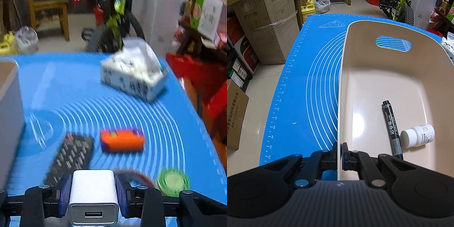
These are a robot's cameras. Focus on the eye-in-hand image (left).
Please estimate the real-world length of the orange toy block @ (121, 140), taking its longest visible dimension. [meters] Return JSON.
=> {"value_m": 0.070}
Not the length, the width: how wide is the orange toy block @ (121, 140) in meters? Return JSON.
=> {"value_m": 0.040}
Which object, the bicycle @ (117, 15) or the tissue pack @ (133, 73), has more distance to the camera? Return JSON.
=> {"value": "bicycle"}
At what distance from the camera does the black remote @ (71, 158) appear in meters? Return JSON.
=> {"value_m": 0.293}
